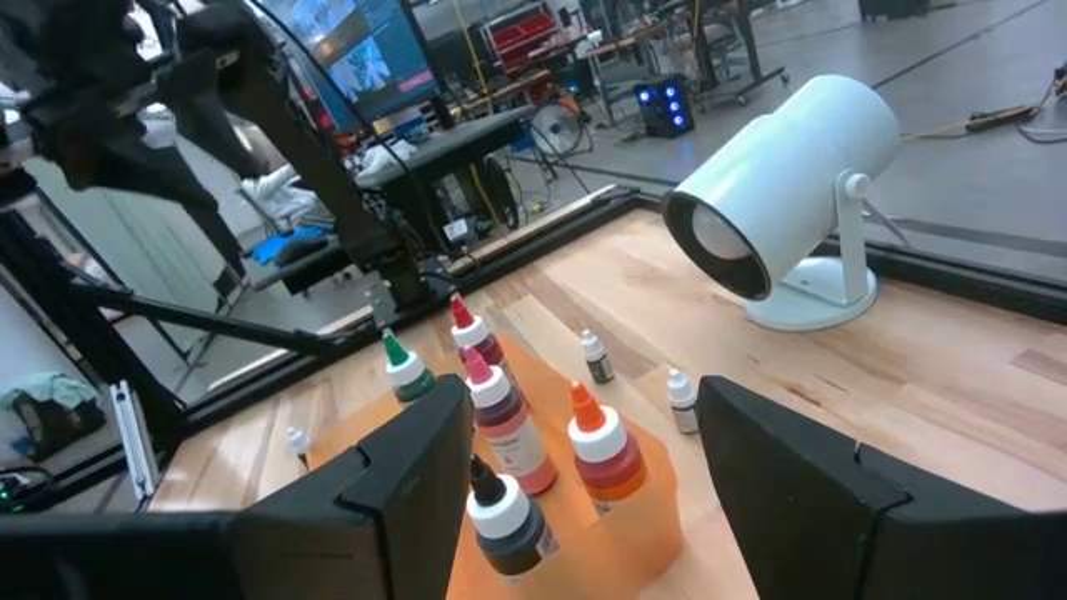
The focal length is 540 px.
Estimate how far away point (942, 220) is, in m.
1.980
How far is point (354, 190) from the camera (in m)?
0.658
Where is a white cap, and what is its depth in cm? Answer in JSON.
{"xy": [497, 517], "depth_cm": 25.0}
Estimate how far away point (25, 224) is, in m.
0.608
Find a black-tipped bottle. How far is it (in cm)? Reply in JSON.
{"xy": [517, 542], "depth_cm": 25.3}
